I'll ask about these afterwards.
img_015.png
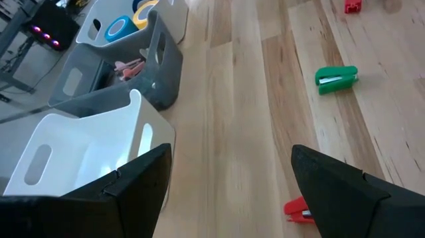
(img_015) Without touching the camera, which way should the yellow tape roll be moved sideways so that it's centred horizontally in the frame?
right
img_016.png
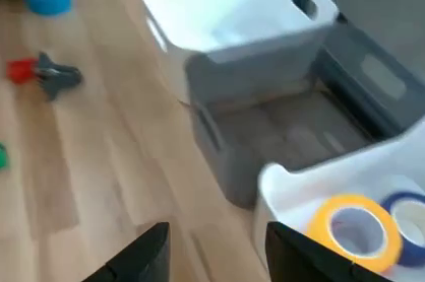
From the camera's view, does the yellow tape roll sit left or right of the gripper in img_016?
right
